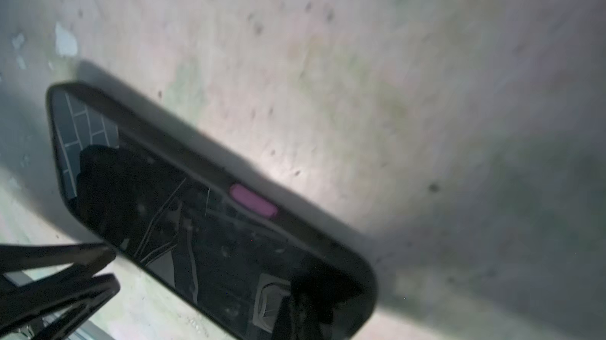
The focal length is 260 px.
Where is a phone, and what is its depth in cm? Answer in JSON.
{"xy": [216, 240], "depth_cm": 10.3}
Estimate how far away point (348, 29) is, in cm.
6.6
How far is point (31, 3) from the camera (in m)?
0.109
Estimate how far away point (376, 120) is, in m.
0.071
